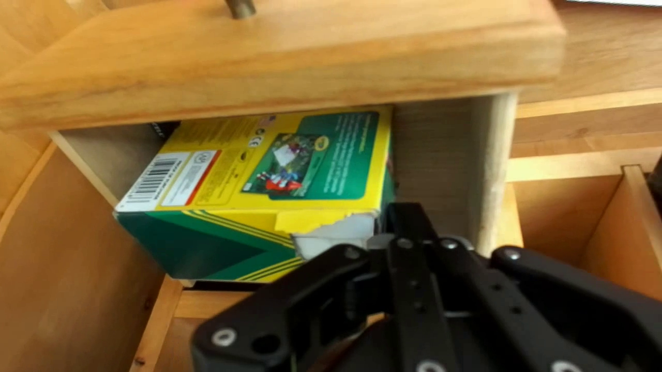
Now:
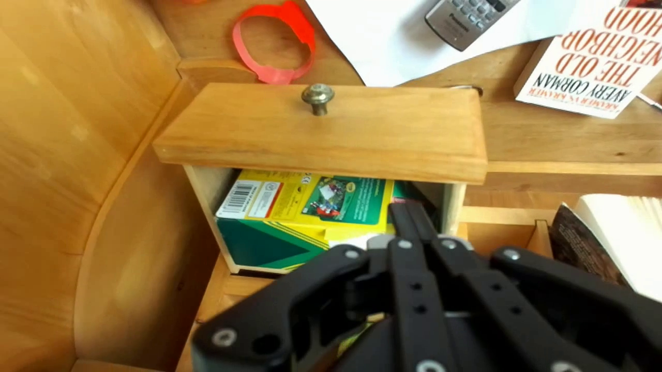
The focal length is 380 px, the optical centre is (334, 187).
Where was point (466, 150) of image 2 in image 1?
[516, 16]
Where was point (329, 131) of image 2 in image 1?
[253, 34]
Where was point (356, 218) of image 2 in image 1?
[327, 190]
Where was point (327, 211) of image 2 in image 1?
[281, 183]
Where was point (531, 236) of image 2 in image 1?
[616, 191]
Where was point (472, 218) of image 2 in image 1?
[522, 175]
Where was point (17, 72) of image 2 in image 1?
out of view
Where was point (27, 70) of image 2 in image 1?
out of view
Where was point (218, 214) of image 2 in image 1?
[119, 207]
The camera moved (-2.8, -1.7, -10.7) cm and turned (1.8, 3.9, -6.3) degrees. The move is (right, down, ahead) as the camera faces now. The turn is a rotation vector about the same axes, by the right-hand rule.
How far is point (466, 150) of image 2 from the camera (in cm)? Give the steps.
In image 1: (516, 16)
Lens distortion: small
With the camera's turn undone = (516, 16) rotated by (-1.8, -3.9, 6.3) degrees = (499, 54)
Parallax in y = 54 - 150 = -96 px
Pixels from centre = 54 - 187 = -133 px
Depth = (focal length × move down - pixels from centre × move ahead) / parallax = (380 × (-1.7) - (-133) × (-10.7)) / (-96) = (-646 - 1423.1) / (-96) = -2069.1 / (-96) = 21.6 cm
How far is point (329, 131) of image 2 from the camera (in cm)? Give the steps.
In image 1: (253, 34)
Lens distortion: small
With the camera's turn undone = (253, 34) rotated by (-1.8, -3.9, 6.3) degrees = (244, 36)
Parallax in y = 36 - 131 = -95 px
Pixels from centre = 36 - 187 = -151 px
Depth = (focal length × move down - pixels from centre × move ahead) / parallax = (380 × (-1.7) - (-151) × (-10.7)) / (-95) = (-646 - 1615.7) / (-95) = -2261.7 / (-95) = 23.8 cm
